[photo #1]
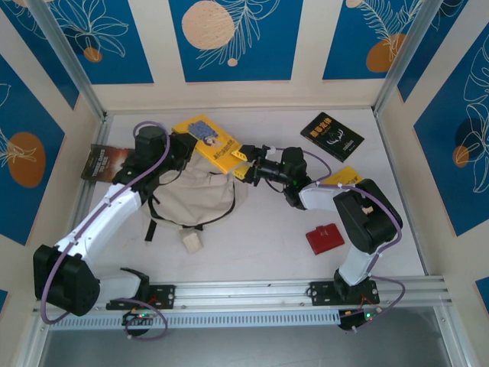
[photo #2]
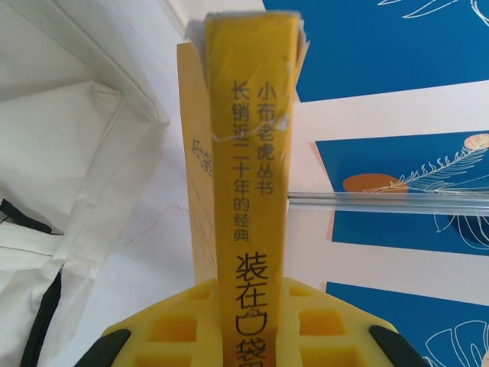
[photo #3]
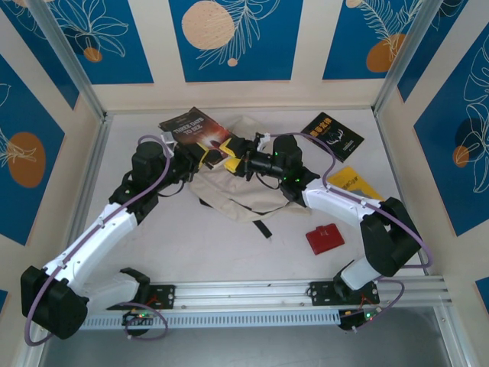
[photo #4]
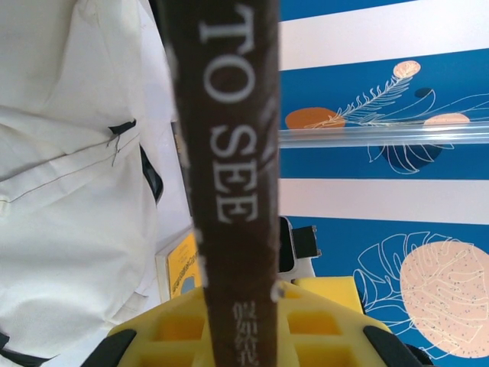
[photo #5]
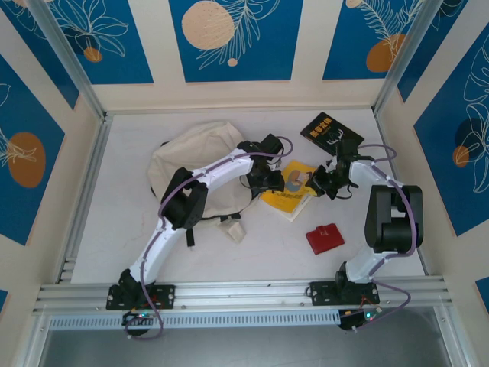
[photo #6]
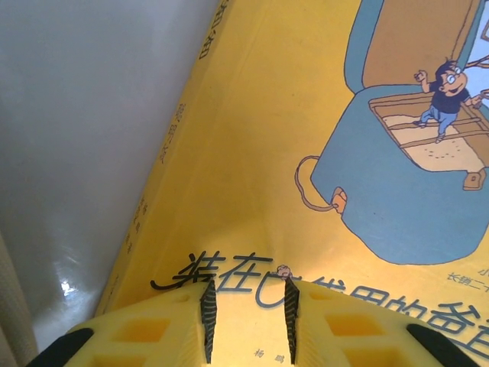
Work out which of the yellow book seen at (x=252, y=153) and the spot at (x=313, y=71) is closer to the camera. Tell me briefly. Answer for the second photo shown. That's the yellow book seen at (x=252, y=153).
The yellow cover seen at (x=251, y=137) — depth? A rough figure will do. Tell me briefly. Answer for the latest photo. Estimated at 8 centimetres.
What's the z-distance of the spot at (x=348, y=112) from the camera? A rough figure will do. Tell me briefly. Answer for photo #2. About 58 centimetres from the camera.
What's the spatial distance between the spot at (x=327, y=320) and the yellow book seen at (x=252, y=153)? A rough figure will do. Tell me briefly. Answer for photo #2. Close to 4 centimetres.
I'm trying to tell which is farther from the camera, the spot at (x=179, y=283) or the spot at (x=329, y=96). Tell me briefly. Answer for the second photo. I think the spot at (x=329, y=96).
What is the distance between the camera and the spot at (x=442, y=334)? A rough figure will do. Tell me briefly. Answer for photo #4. It's roughly 63 centimetres from the lens.
